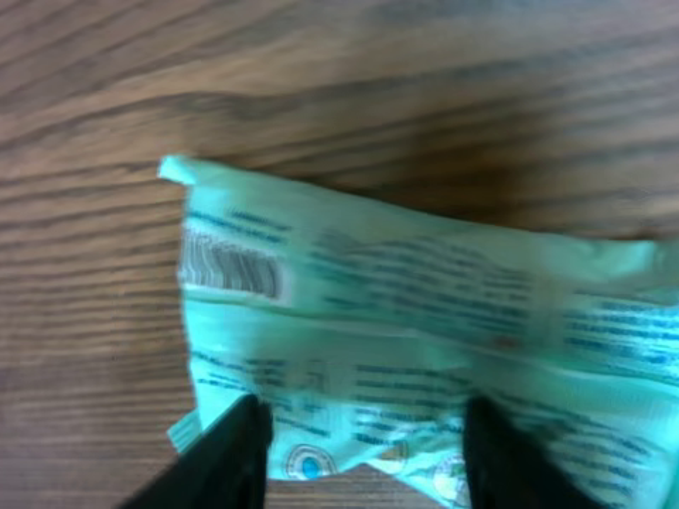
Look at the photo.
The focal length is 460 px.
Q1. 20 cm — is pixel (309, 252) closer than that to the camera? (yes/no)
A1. yes

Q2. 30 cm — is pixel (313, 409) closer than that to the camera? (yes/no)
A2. yes

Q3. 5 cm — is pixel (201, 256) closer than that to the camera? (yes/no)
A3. no

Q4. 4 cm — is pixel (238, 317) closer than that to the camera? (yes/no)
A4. no

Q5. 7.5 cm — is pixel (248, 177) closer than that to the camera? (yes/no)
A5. no

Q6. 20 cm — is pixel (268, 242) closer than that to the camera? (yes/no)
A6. yes

